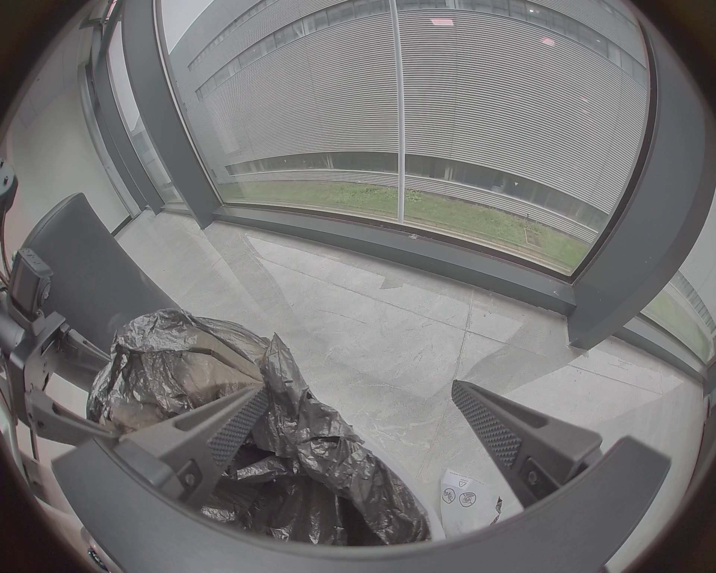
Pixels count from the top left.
I'm trying to figure out if the point at (389, 335) or the point at (195, 265) is closer to the camera. Which?

The point at (389, 335)

i need the depth for the point at (317, 214)

0.596 metres

Depth to the point at (351, 228), please.

0.534 metres

If you measured straight from the point at (534, 311) to the point at (198, 296) with a ruler, what would you get?

0.928 metres

Say whether the point at (450, 353) is located less than 0.1 metres from the camera that shot this.

No

Estimate how far from the lens the point at (198, 296) is.

0.496 metres

Given 0.1 metres, is the point at (534, 311) nearer the camera than that?

No

Based on this photo, what's the distance between the point at (389, 335) and the point at (351, 228)?

0.316 metres

